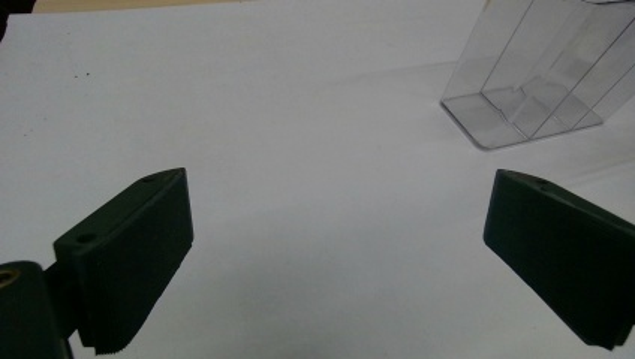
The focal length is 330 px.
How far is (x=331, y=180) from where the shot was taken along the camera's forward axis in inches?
8.14

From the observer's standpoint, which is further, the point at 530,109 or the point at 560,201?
the point at 530,109

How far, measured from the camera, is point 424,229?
0.190m

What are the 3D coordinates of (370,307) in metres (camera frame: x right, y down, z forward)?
(0.026, 0.063, 0.160)

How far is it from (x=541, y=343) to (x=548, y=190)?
12.1cm

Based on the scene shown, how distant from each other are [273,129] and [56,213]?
135 millimetres

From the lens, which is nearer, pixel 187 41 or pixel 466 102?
pixel 466 102

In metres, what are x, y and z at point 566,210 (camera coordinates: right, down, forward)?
(0.056, 0.007, 0.072)

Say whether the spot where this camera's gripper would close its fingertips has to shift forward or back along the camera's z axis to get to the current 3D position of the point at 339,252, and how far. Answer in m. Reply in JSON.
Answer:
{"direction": "forward", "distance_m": 0.065}

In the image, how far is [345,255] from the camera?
0.577 ft

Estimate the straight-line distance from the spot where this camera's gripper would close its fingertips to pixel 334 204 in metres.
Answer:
0.085

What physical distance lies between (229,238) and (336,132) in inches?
4.20

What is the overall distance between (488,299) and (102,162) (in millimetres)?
235

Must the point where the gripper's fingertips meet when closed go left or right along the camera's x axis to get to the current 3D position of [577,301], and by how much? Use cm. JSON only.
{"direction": "right", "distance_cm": 4.7}

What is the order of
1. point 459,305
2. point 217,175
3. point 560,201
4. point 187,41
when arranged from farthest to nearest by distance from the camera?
point 187,41
point 217,175
point 459,305
point 560,201

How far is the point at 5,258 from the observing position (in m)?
0.158

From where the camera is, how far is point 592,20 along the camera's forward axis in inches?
6.38

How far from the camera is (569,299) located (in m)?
0.073

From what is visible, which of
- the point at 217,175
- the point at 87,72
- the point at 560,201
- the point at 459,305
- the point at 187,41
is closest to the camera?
the point at 560,201

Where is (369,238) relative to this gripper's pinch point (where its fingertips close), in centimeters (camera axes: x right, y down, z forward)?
(1.9, 3.1, 7.2)

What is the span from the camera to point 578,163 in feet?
0.768

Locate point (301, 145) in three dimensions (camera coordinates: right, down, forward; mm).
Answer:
(-11, -23, 223)

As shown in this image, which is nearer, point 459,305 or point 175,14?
point 459,305

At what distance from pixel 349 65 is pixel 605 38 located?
6.79 inches

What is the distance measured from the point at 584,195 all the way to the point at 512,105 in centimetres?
7.8

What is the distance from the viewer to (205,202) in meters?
0.188

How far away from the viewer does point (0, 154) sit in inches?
7.71
